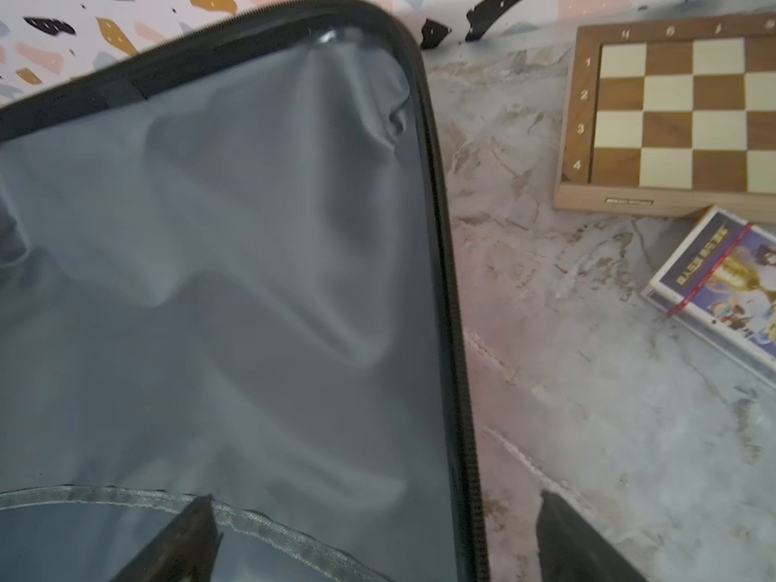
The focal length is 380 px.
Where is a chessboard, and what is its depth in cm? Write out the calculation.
Pixel: (761, 115)
Edges: (739, 15), (739, 212)
Size in the image = 212 - 15 = 197 px
Physical size ≈ 12.1 cm
Depth = focal length * physical size / size in the image = 380 * 12.1 / 197 = 23.3 cm
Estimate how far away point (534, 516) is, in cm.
21.1
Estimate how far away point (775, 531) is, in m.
0.183
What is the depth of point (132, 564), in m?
0.072
